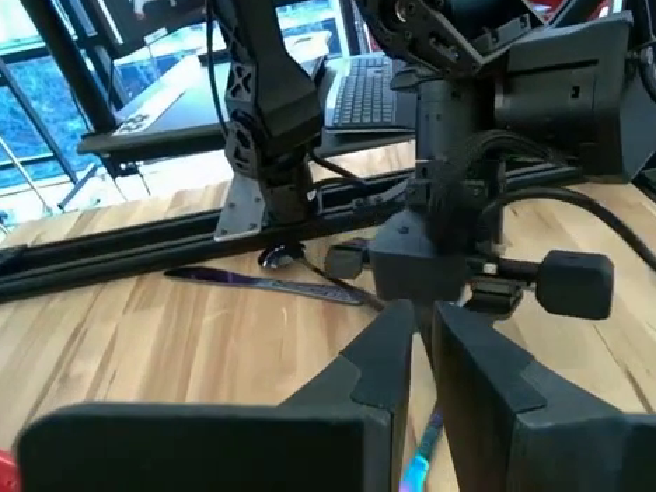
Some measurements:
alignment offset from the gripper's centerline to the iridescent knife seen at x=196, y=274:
left 20cm / down 13cm
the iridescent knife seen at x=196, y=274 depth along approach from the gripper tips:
33cm
